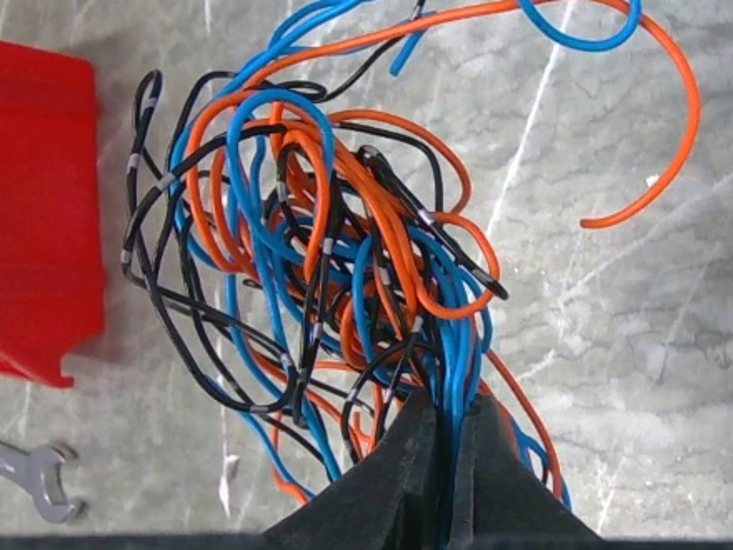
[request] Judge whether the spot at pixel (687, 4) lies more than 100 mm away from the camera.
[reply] yep
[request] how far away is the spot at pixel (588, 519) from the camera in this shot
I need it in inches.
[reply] 9.3 in
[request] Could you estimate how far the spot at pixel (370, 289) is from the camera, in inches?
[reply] 5.5 in
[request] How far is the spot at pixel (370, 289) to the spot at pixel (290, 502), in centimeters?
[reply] 21.9 cm
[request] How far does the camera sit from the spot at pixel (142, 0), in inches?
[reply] 15.2 in
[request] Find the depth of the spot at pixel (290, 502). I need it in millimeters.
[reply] 331 mm
